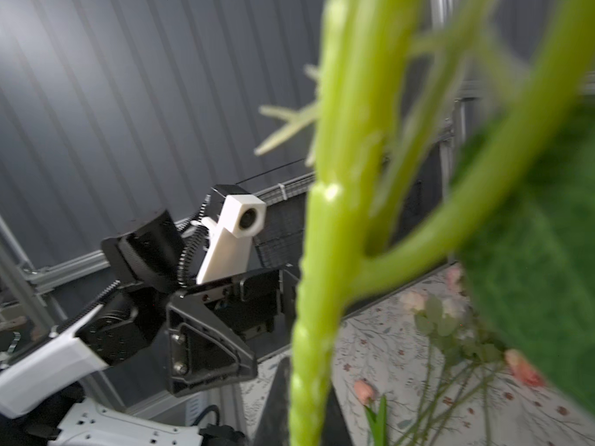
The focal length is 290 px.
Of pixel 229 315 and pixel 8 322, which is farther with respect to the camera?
pixel 8 322

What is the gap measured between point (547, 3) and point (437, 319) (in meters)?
0.612

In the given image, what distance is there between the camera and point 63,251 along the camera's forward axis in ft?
1.983

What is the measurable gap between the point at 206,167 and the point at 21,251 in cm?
37.6

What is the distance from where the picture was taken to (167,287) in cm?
30.6

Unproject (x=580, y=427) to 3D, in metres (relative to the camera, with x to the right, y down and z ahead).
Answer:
(0.453, 0.304, 0.475)

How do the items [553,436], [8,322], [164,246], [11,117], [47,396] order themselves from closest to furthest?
1. [164,246]
2. [47,396]
3. [553,436]
4. [11,117]
5. [8,322]

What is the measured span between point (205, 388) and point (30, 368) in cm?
30.2

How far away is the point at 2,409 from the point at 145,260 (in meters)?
0.307

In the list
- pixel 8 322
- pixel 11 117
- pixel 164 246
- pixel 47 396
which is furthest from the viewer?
pixel 8 322

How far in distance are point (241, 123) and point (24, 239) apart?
1.527 feet

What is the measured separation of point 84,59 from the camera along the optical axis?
512mm

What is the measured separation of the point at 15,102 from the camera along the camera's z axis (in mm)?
505

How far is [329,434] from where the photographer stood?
0.067m

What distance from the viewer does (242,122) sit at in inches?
24.59

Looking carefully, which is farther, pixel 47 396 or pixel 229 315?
pixel 47 396

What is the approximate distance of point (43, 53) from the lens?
494 mm

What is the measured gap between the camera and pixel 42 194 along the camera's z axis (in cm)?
56.0

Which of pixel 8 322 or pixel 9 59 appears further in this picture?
pixel 8 322

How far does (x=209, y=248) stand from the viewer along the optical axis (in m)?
0.271

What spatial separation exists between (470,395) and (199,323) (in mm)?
574

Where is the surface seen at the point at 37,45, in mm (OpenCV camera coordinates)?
(-436, -280, 489)

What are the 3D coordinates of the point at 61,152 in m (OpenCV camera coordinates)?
(-0.435, -0.123, 0.548)
